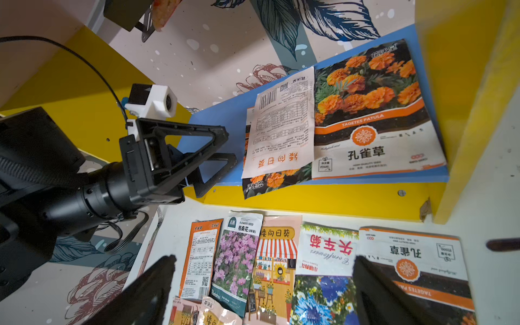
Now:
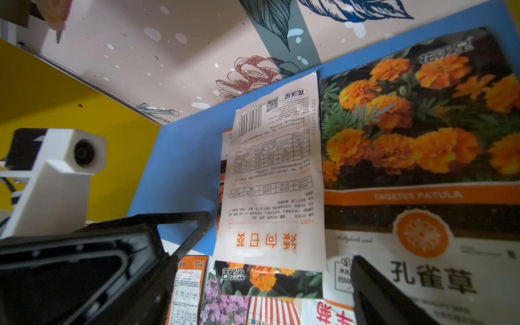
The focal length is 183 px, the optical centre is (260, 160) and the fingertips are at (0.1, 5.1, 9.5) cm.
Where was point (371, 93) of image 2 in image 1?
[344, 75]
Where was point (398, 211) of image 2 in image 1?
[353, 129]
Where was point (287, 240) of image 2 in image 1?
[291, 156]
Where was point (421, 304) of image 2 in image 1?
[360, 165]
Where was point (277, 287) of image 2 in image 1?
[284, 182]
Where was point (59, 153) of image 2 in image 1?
[160, 98]
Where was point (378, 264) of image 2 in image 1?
[342, 155]
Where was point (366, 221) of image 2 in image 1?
[337, 137]
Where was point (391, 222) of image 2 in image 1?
[349, 134]
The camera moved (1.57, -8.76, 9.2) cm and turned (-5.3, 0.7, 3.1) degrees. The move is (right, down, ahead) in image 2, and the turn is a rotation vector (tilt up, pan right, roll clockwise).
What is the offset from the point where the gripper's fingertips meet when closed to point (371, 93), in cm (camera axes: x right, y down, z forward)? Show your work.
Match in image 1: (344, 75)
Lens distortion: small, but non-square pixels can throw off triangulation
Estimated depth ≈ 15.0 cm
Right of the camera ≈ 9.1 cm
Down from the camera ≈ -5.1 cm
From the fingertips = (right, down, depth) - fingertips = (9.1, -5.1, 15.0) - (0.1, 5.1, 9.5) = (9.0, -10.2, 5.5) cm
Between the fingers? no
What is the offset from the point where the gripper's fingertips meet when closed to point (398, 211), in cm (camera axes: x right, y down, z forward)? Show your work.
Match in image 1: (353, 129)
Lens distortion: small
With the camera's turn undone = (353, 129) rotated by (5.3, -0.7, -3.1) degrees = (350, 106)
Disparity in y = 106 - 211 = -105 px
Pixels from centre = 106 - 160 = -54 px
Depth = (focal length × move down - pixels from centre × move ahead) / disparity = (183 × (-8.76) - (-54) × 9.2) / (-105) = (-1603.08 - (-496.8)) / (-105) = -1106.28 / (-105) = 10.5 cm
Right of the camera ≈ 7.9 cm
Down from the camera ≈ 2.7 cm
From the fingertips = (right, down, depth) - fingertips = (7.9, 2.7, 10.5) - (0.1, 5.1, 9.5) = (7.8, -2.4, 1.0) cm
Between the fingers? no
